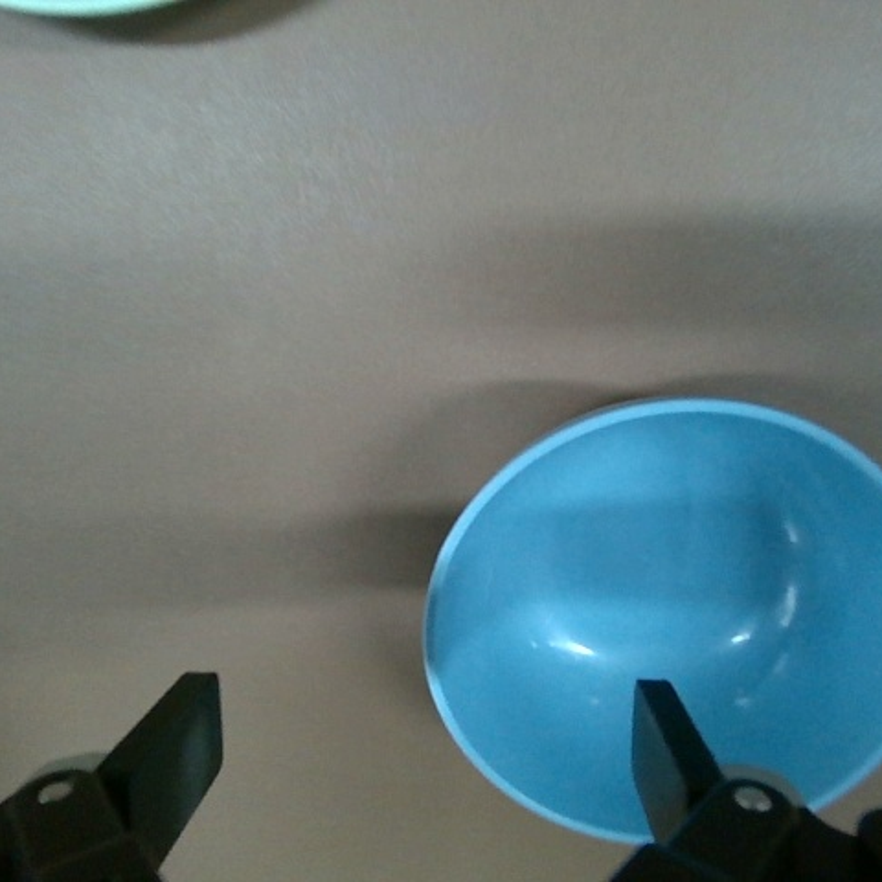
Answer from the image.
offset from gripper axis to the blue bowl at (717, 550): Right by 90 millimeters and up by 23 millimeters.
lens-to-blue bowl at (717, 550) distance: 233 millimeters.
